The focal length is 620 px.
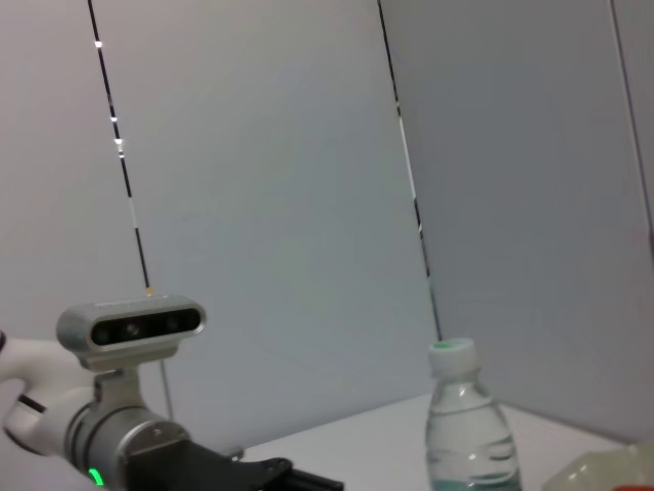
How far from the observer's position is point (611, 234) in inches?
24.00

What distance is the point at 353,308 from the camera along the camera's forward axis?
90.9cm

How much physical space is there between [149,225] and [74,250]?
0.10 meters

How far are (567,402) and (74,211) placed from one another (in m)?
0.65

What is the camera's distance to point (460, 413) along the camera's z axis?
0.40 m

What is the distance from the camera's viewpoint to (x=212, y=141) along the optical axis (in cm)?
85.5

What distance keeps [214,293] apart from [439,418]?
50.6cm

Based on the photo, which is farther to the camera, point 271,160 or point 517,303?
point 271,160

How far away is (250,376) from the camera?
0.86 meters

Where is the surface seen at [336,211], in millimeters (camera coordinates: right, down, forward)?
(4, -52, 904)

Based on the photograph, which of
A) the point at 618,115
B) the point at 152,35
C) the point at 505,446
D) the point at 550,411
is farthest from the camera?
the point at 152,35

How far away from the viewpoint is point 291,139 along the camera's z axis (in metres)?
0.89

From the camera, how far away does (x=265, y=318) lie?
87.2cm

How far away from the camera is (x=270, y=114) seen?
34.60 inches

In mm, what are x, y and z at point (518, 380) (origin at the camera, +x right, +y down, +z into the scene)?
(234, 169, 791)

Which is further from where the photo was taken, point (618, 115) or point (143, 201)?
point (143, 201)

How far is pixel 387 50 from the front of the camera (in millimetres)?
930

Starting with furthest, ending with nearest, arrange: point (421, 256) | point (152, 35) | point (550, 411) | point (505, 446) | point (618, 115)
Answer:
1. point (421, 256)
2. point (152, 35)
3. point (550, 411)
4. point (618, 115)
5. point (505, 446)

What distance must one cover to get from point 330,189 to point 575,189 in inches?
14.35

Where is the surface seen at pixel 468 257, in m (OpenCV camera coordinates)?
(0.183, 0.014, 0.840)

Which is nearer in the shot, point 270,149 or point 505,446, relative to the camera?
point 505,446

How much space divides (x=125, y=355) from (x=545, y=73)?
19.63 inches

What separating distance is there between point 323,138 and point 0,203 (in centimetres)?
43.0
